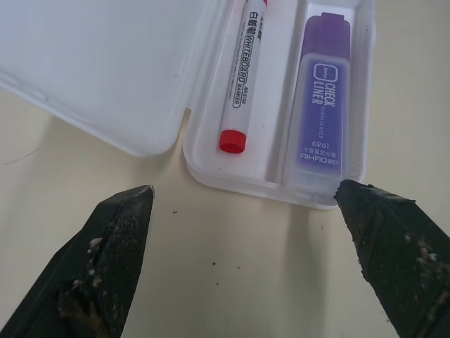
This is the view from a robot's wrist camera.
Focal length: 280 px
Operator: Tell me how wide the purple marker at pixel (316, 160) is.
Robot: 2.6 cm
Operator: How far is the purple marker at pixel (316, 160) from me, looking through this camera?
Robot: 12.0 cm
